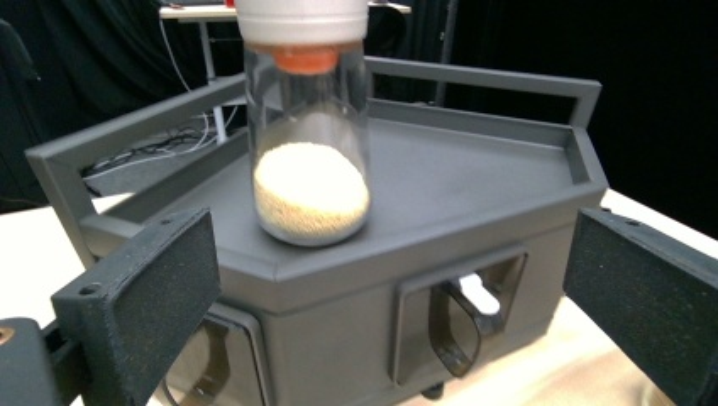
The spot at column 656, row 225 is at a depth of 0.49 m.
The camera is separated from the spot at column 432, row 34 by 2.37 m.
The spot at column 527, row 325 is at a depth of 0.29 m.
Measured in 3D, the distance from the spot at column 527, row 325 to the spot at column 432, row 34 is 2.42 m.
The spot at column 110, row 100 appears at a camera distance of 1.89 m.
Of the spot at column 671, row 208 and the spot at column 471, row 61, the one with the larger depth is the spot at column 471, row 61.
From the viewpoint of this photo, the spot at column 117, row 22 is 1.74 m away.
